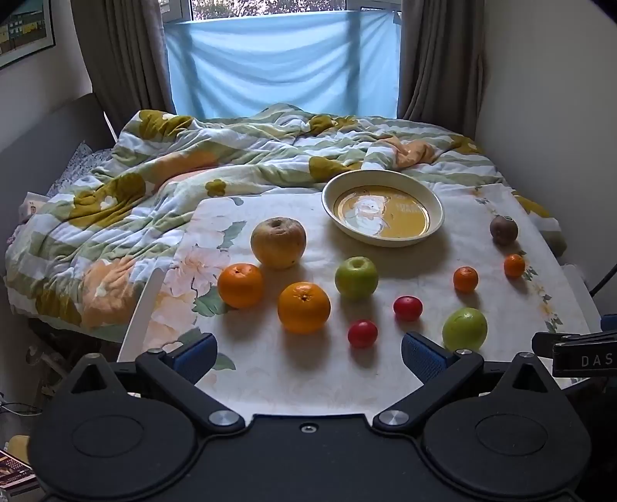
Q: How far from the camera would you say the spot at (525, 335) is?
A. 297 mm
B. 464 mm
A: A
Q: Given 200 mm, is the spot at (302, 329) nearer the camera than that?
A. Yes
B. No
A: B
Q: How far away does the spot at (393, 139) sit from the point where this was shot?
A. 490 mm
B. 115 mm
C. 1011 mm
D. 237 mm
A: C
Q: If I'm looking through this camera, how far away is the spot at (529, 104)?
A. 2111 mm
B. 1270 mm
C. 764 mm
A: C
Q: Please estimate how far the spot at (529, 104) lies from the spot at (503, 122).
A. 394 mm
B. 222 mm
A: B
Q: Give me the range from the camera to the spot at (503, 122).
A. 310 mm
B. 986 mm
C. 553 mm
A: B
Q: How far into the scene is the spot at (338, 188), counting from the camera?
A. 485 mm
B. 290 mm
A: A
